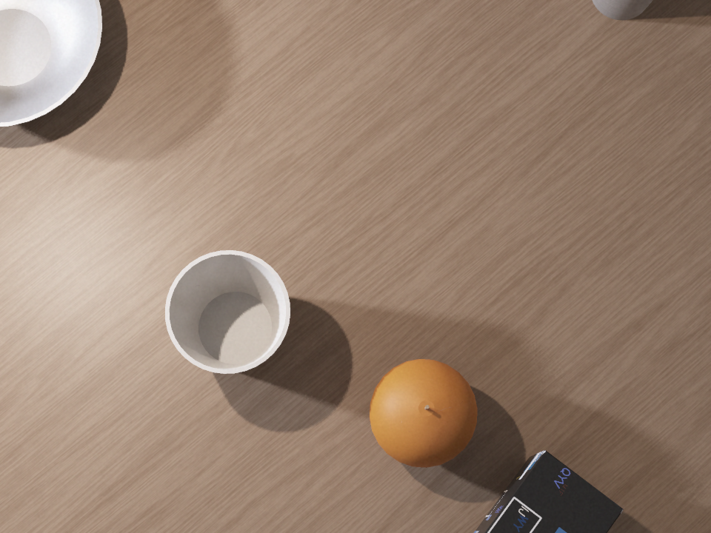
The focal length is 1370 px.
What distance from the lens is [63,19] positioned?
3.466 feet

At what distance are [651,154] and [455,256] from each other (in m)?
0.17

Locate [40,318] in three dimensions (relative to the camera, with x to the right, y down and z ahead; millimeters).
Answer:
(-234, 39, 1018)

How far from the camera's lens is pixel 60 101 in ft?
3.29

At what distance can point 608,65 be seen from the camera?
1064mm

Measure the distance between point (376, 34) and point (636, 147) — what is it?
219 millimetres

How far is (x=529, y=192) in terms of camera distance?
104.3 cm

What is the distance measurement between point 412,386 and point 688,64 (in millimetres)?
347

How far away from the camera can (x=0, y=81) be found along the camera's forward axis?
105.0 centimetres

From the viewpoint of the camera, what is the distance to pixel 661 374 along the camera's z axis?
101.7 centimetres

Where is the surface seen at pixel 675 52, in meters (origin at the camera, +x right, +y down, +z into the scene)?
(0.249, -0.167, 1.067)

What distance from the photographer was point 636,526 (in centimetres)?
99.4

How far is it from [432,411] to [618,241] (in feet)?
0.70

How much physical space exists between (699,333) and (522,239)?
0.15 m

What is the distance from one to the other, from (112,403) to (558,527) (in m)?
0.34

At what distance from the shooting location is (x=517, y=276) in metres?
1.03

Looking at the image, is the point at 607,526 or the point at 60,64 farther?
the point at 60,64

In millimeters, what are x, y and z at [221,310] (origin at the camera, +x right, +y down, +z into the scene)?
(-99, 33, 1017)

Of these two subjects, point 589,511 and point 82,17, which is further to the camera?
point 82,17

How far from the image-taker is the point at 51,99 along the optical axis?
1031 mm
